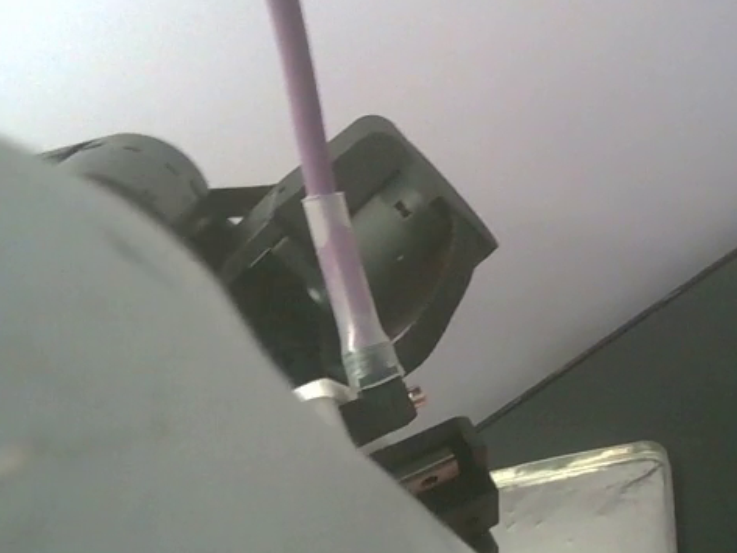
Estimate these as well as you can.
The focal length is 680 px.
Seen from the camera, point column 141, row 27 lies at a depth of 551 millimeters.
In this image, the depth of point column 575, row 117 is roughly 629 millimeters.
The depth of point column 250, row 0 is 558 millimeters.
Ranking point column 231, row 55 and point column 628, row 281 by depth, the farther comes out as point column 628, row 281.
